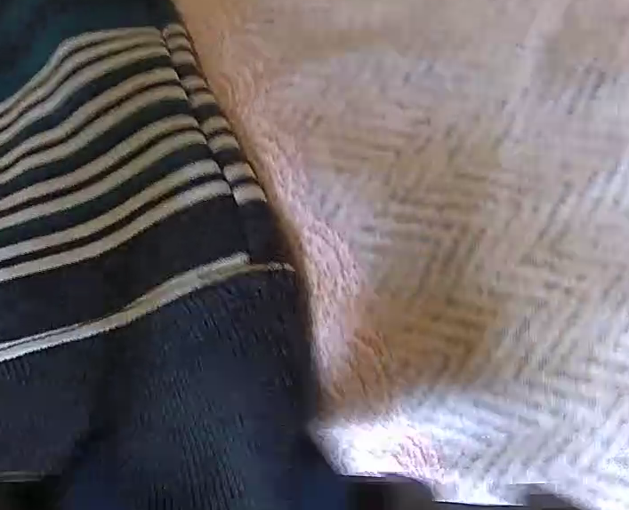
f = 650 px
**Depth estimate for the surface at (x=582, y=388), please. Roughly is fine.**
Depth: 0.14 meters.

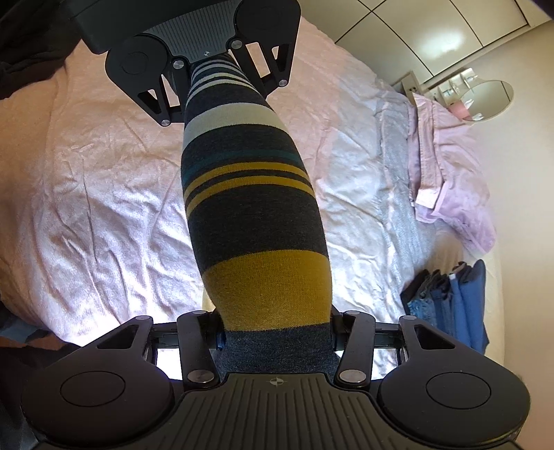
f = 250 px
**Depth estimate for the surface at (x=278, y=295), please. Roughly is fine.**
Depth: 0.09 meters.

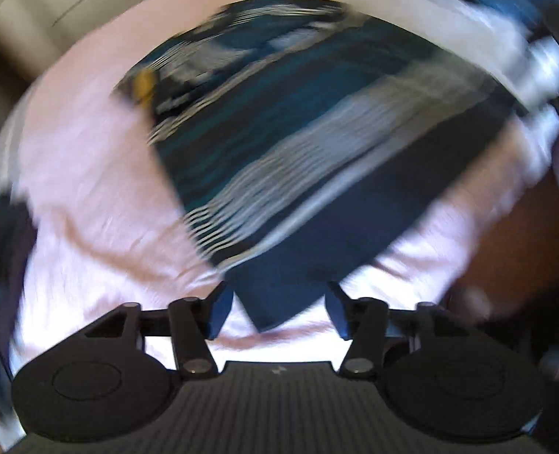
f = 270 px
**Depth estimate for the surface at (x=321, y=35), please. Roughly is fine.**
Depth: 0.38 meters.

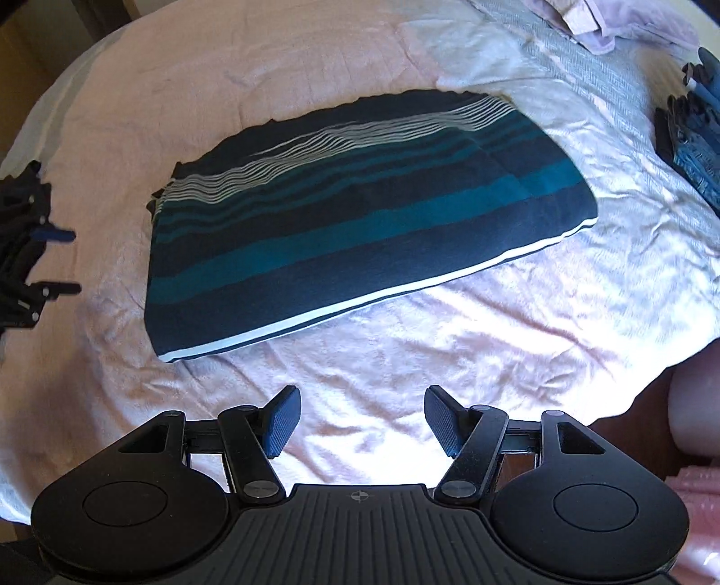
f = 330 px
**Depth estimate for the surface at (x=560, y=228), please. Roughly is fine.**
Depth: 0.28 meters.

